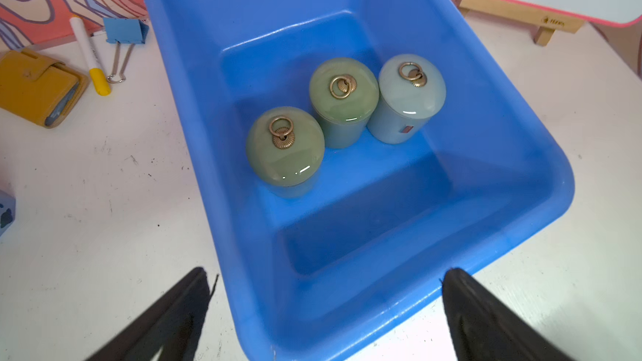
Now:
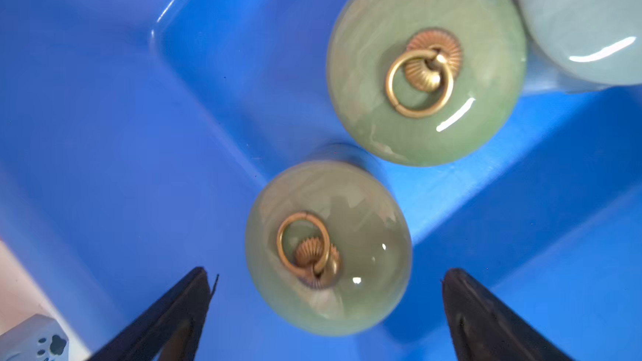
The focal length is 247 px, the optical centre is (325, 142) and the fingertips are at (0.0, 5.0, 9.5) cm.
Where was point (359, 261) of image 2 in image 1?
[301, 144]
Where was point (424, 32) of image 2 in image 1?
[345, 74]
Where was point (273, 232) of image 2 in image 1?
[269, 122]
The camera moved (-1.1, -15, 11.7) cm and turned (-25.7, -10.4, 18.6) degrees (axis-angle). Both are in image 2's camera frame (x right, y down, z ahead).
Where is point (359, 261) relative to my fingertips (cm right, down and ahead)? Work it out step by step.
Match in image 1: (301, 144)
Lens distortion: small
Corrected for the turn = (301, 144) rotated by (25.7, 10.4, -18.6) degrees = (328, 29)
Shift in y = 29 - 261 = -232 px
Pixels from centre = 29 - 142 = -113 px
Depth = (focal length * move down - pixels from centre * move ahead) / shift = (247 * (-15) - (-113) * 11.7) / (-232) = (-3705 - (-1322.1)) / (-232) = -2382.9 / (-232) = 10.3 cm
Right of the camera: about 1.4 cm
Down from the camera: about 4.7 cm
Offset = (right, down, depth) - fingertips = (1.4, 4.7, 10.3) - (0.0, 5.0, 9.5) = (1.4, -0.3, 0.8) cm
Between the fingers? maybe
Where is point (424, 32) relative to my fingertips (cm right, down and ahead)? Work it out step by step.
Match in image 1: (345, 74)
Lens distortion: small
Corrected for the turn = (345, 74) rotated by (25.7, 10.4, -18.6) degrees = (351, -89)
Shift in y = -89 - 32 = -121 px
Pixels from centre = -89 - 142 = -231 px
Depth = (focal length * move down - pixels from centre * move ahead) / shift = (247 * (-15) - (-231) * 11.7) / (-121) = (-3705 - (-2702.7)) / (-121) = -1002.3 / (-121) = 8.3 cm
Right of the camera: about 3.3 cm
Down from the camera: about -3.4 cm
Offset = (right, down, depth) - fingertips = (3.3, -3.4, 8.3) - (0.0, 5.0, 9.5) = (3.3, -8.4, -1.2) cm
Between the fingers? no
